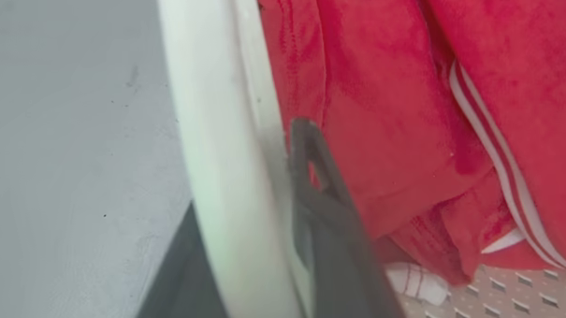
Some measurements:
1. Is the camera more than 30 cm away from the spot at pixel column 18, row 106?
yes
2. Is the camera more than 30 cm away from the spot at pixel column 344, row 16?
no
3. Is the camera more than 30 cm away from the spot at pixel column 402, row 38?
no
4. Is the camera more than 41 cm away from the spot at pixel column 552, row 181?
no
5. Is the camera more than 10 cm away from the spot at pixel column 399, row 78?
yes
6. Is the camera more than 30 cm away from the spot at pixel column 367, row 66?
no
